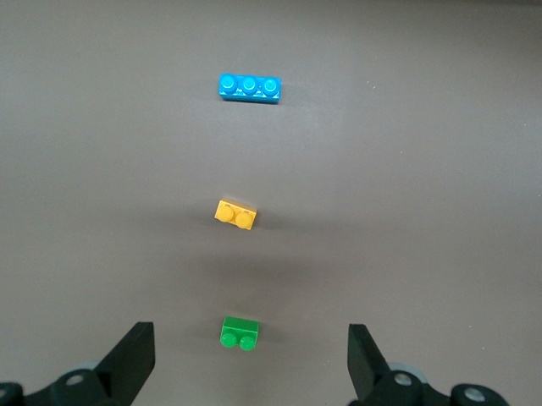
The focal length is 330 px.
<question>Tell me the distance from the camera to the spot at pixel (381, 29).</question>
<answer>~21.0 inches.</answer>
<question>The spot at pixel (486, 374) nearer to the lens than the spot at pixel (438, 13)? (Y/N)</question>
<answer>N.</answer>
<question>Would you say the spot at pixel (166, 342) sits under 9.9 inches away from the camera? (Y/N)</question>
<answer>N.</answer>
